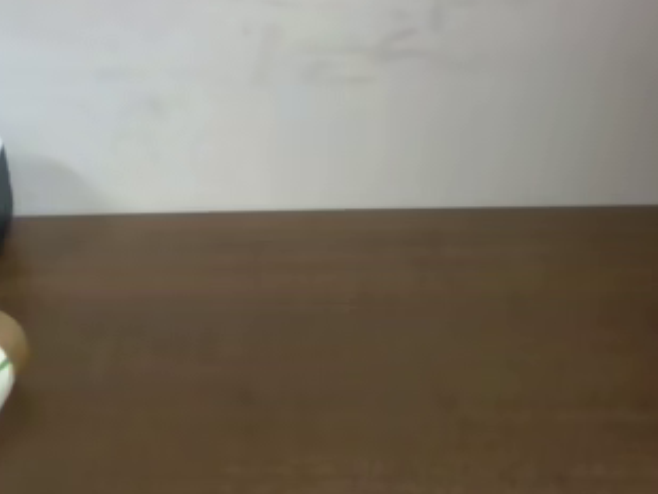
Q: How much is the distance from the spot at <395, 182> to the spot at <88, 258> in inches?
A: 10.7 inches
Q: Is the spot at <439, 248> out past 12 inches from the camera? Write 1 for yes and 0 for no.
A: 1
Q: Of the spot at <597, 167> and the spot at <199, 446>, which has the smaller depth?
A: The spot at <199, 446>
